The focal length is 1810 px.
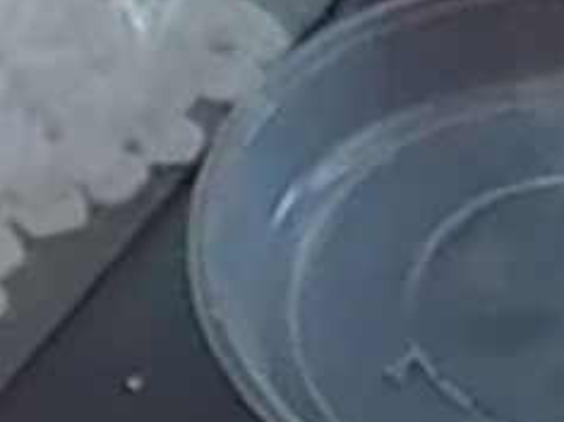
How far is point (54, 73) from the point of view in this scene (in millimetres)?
615

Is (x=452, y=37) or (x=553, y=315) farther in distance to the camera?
(x=452, y=37)

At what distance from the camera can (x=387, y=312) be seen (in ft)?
1.81

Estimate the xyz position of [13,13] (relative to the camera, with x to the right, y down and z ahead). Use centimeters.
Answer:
(-9.0, -6.7, 62.4)

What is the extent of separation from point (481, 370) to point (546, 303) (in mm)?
34

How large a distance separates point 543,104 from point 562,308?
0.298 feet

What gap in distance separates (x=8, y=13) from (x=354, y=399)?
194 mm

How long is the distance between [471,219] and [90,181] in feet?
0.41

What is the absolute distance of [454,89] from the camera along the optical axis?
2.017ft

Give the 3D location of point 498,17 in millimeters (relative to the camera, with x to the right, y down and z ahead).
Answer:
(73, -66, 615)

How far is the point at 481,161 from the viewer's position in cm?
60.6

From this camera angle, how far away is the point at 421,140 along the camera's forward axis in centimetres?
60.5

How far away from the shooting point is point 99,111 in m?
0.61

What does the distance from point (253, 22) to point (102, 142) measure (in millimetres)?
80

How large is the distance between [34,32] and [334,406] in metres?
0.18

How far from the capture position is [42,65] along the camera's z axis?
616 mm

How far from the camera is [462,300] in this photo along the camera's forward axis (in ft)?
1.83

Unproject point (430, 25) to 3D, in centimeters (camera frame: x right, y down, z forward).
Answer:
(5.0, -6.3, 61.5)

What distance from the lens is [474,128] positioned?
2.009 ft
